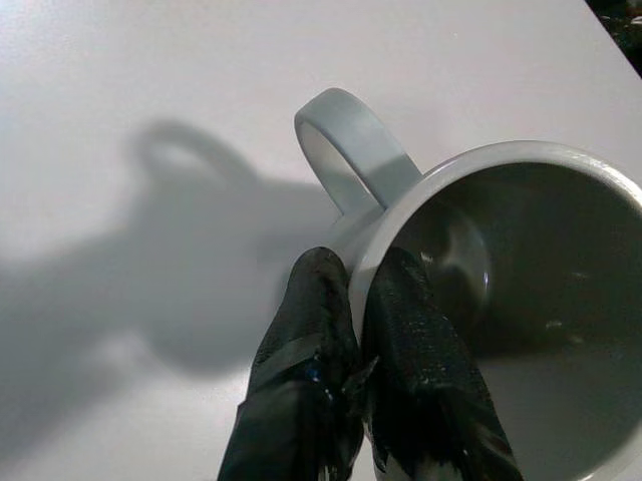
<question>What distance is pixel <283, 61> from the camera at? (in centimetres)</question>
<answer>19.1 cm</answer>
<question>Guess how far pixel <329, 337> is from the lens. (in centimetres)</question>
<answer>6.2 cm</answer>
<question>Pixel <74, 436> or pixel <320, 71>, which one's closer?</question>
<answer>pixel <74, 436></answer>
<question>Work out how far pixel <53, 410> is from the camera's viewpoint. (in centimetres)</question>
<answer>14.0 cm</answer>
<question>Tell me if pixel <63, 209> is nearer to the camera than 30 cm.</question>
<answer>yes</answer>
<question>Is pixel <181, 161> more than 8 cm from where the picture was taken?</question>
<answer>yes</answer>
